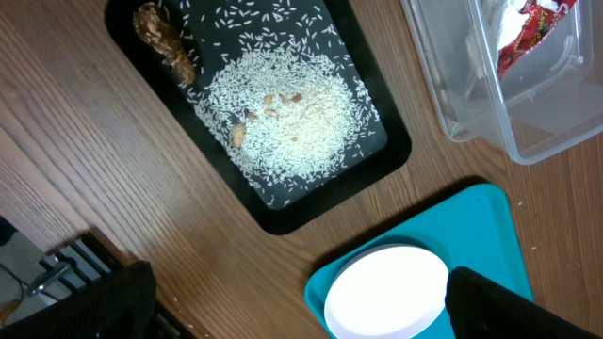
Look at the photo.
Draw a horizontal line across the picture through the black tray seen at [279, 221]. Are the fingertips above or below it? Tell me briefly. In the picture, the fingertips are below the black tray seen at [279, 221].
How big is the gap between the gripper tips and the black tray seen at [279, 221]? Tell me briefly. About 27.2 cm from the black tray seen at [279, 221].
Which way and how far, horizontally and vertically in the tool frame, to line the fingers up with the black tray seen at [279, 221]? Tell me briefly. Move 2.8 cm left and 14.3 cm down.
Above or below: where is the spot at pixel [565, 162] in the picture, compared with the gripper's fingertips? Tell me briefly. The spot at pixel [565, 162] appears above the gripper's fingertips in the picture.
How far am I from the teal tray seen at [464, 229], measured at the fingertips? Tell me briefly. 41.0 cm, roughly.
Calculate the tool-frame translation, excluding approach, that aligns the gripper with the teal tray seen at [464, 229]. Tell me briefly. Shift 22.8 cm right and 19.3 cm down.
